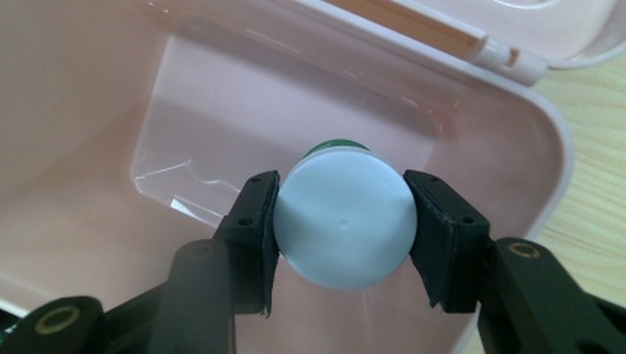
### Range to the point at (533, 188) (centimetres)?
I'd estimate 11.1cm.

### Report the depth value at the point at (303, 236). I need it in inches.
Around 3.5in.

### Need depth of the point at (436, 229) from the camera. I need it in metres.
Depth: 0.078m.

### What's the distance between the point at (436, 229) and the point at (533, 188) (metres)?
Somewhere around 0.058m.

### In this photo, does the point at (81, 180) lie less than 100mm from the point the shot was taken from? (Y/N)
N

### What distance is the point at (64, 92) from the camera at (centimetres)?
Looks like 17.5cm.

